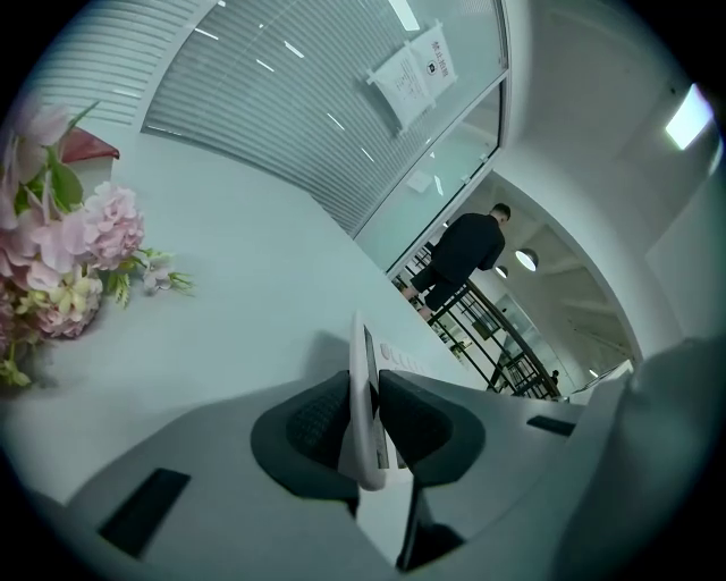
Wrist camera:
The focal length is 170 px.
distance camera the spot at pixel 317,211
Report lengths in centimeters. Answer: Approximately 49.6 cm.
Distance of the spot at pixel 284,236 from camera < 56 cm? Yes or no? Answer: Yes.
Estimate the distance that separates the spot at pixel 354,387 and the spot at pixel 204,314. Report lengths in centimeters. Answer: Approximately 11.6 cm.
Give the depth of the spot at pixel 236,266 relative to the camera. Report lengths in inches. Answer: Approximately 5.9 in.
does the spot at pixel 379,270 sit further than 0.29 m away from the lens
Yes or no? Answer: Yes.
